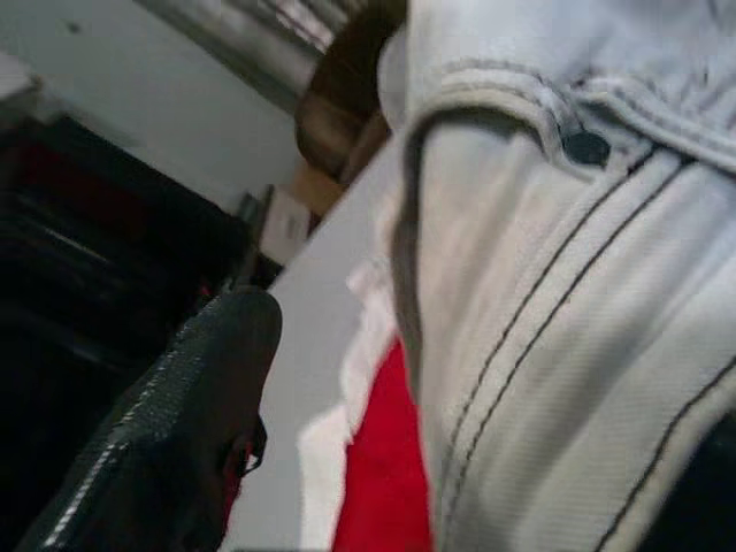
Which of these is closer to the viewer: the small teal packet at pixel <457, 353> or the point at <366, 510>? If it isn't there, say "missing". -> missing
